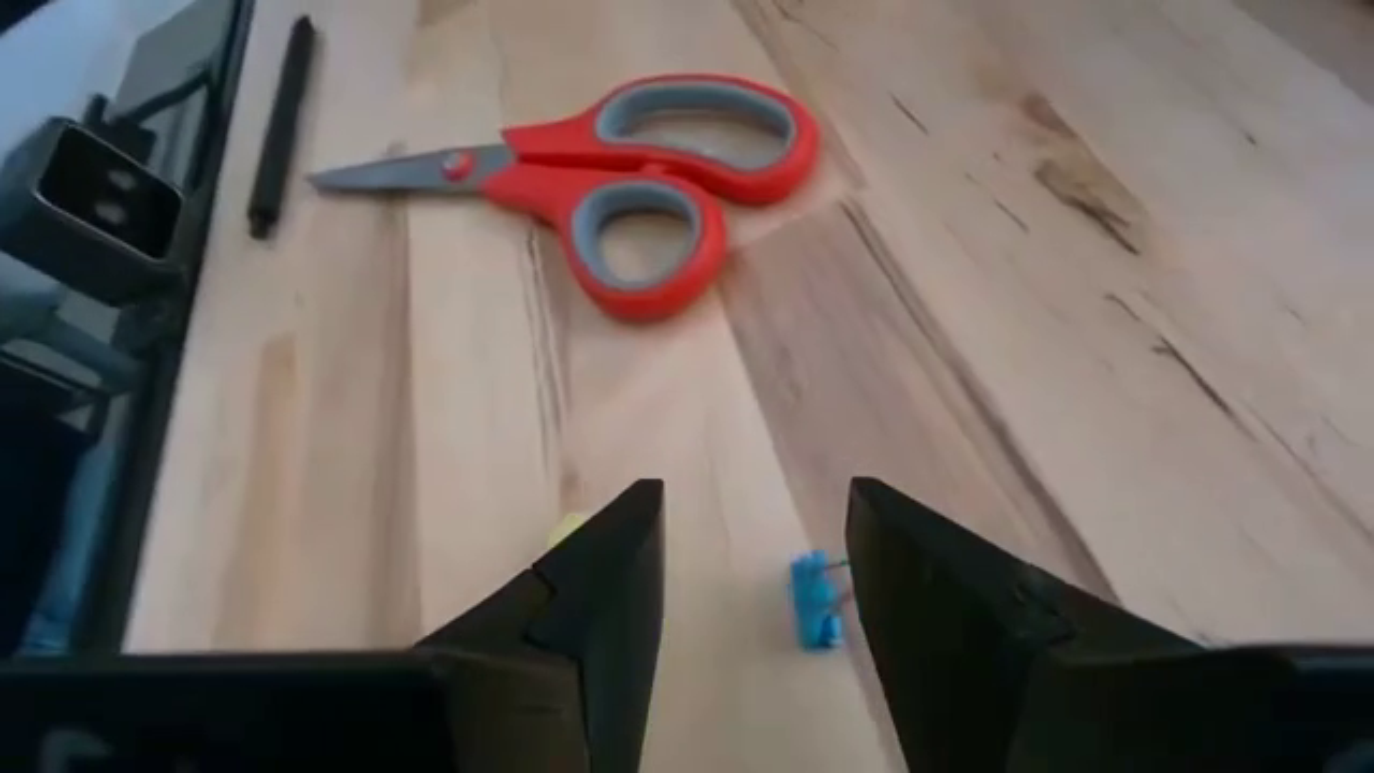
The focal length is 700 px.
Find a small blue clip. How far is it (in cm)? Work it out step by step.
Position in the image: (812, 589)
Opposite edges: (816, 550), (816, 649)
Span in the image = 649 - 550 = 99 px
True span ≈ 1.7 cm
Distance = focal length · true span / span in the image = 700 · 1.7 / 99 = 12.0 cm
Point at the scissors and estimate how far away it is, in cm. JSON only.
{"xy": [569, 170], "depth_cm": 19.7}
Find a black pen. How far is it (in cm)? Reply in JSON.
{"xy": [280, 142], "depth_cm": 27.8}
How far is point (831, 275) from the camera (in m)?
0.158
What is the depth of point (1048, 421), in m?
0.126
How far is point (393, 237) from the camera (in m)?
0.225
